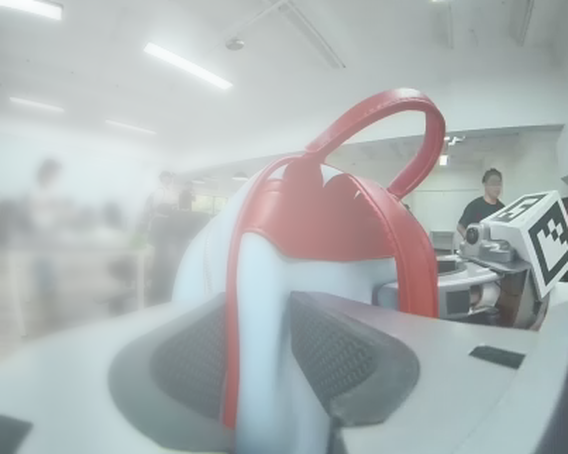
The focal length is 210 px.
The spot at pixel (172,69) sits 304 centimetres from the camera.
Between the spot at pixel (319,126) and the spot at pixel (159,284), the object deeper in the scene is the spot at pixel (319,126).
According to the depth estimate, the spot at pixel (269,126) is 369 centimetres from the camera.
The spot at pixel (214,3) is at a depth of 166 centimetres.
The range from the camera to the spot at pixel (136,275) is 195 centimetres.
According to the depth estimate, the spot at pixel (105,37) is 185 centimetres from the camera.
